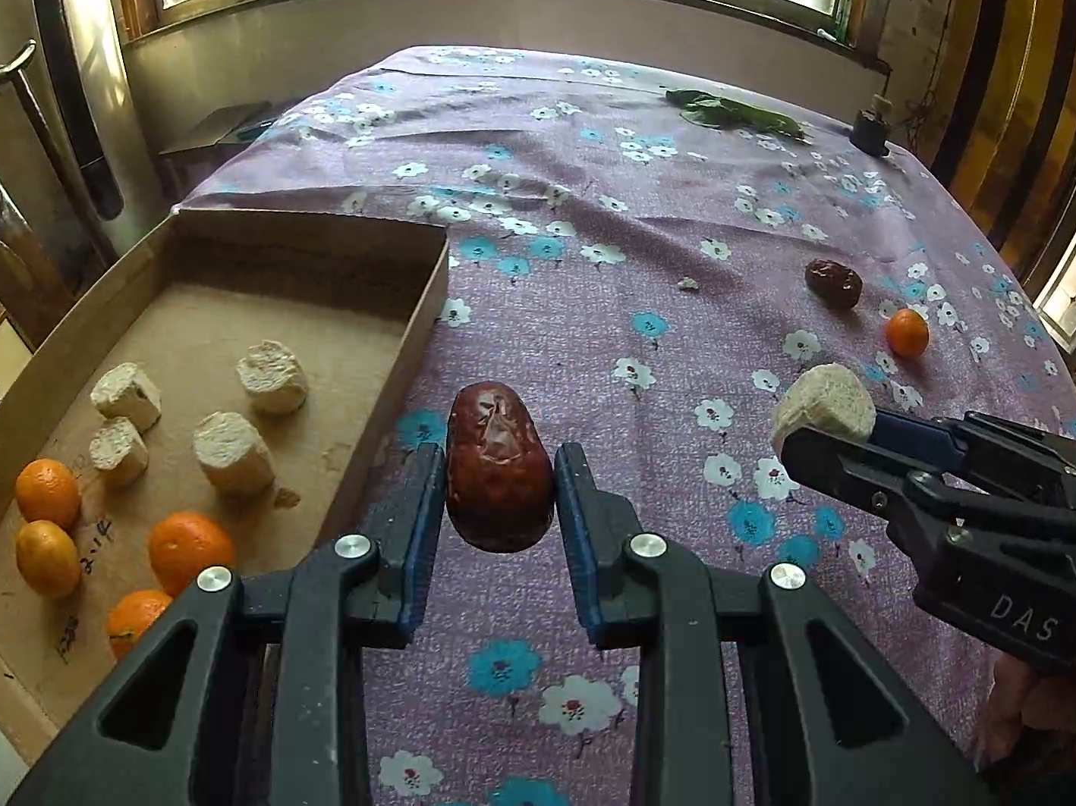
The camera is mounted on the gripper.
What's the actual width across the red date near (499, 471)? Give it in cm. Number only.
=> 2.6
Estimate, in the real 3D scene, the distance from the red date near (499, 471) to the cardboard tray near (351, 293). Give it in cm. Number only.
=> 17.1
Who is nearer to the camera, the cardboard tray near (351, 293) or the red date near (499, 471)?
=> red date
